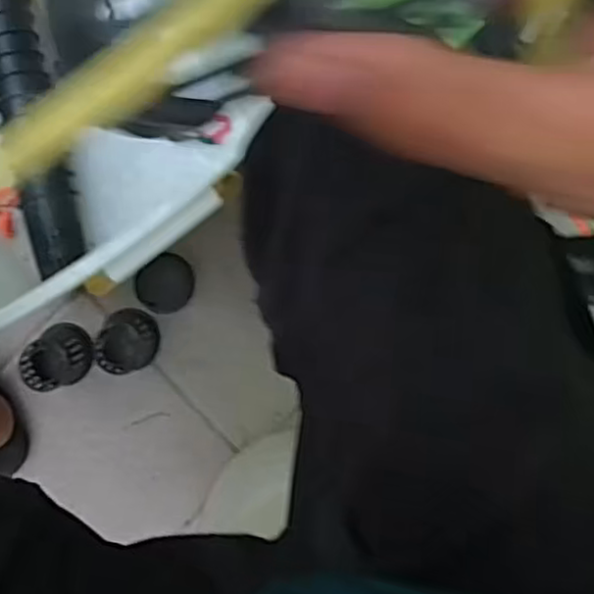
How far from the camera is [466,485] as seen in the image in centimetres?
35.4

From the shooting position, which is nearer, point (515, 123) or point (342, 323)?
point (515, 123)

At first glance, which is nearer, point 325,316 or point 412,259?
point 412,259

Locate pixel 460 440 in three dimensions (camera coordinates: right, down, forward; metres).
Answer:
(0.074, 0.065, 0.351)

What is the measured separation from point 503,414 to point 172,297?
1.569ft

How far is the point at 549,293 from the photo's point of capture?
358 mm

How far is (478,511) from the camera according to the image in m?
0.356

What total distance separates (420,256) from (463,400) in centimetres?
7.1

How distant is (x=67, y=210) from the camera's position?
0.706 meters

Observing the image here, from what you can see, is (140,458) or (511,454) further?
(140,458)

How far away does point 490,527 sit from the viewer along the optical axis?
356 millimetres

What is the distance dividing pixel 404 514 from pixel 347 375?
0.071 m

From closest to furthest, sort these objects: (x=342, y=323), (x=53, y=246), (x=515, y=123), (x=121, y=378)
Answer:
(x=515, y=123), (x=342, y=323), (x=53, y=246), (x=121, y=378)

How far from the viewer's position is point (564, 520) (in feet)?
1.195

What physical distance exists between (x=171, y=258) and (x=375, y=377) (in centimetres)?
43.6

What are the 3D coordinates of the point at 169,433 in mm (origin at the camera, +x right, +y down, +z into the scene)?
(-156, 157, 812)

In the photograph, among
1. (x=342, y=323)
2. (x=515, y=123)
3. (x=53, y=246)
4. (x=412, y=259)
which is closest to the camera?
(x=515, y=123)

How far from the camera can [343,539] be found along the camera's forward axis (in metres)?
0.406

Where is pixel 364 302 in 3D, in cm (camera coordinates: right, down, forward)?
(3.3, 0.0, 36.2)

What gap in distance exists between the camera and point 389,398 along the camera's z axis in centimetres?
36.5

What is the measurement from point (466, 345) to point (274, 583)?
0.172 m

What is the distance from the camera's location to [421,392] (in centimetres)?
35.2

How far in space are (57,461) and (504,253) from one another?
24.34 inches
